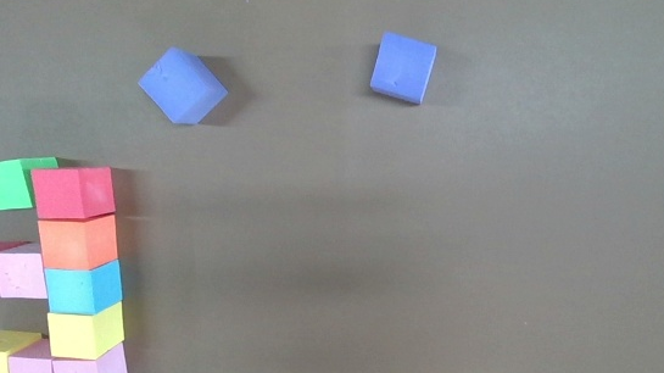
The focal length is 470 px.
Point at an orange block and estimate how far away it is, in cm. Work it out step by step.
Position in the image: (82, 244)
Opposite edges: (76, 221), (81, 268)
Size in pixels = sqrt((81 - 76)^2 + (268 - 221)^2) = 47 px
True size ≈ 6.0 cm
Depth = focal length * true size / size in pixels = 470 * 6.0 / 47 = 60.0 cm
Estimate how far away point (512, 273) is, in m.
0.616
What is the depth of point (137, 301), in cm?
65.9
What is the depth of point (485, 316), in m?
0.631
